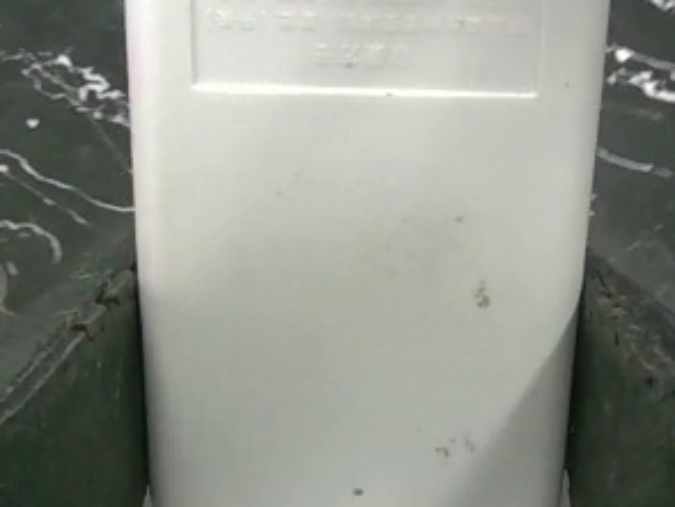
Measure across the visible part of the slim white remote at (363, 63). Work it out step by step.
Physical size ≈ 5.0 cm
Edge pixels: (130, 72), (602, 54)
Size in the image = √((602 - 130)² + (72 - 54)²) = 472 px
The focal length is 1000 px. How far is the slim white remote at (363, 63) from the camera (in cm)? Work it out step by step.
Distance from the camera = focal length · physical size / size in the image = 1000 · 5.0 / 472 = 10.6 cm
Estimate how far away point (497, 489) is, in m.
0.118
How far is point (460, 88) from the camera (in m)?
0.103
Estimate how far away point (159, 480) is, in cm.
12.0
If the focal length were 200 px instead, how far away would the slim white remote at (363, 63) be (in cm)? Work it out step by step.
Distance from the camera = focal length · physical size / size in the image = 200 · 5.0 / 472 = 2.1 cm
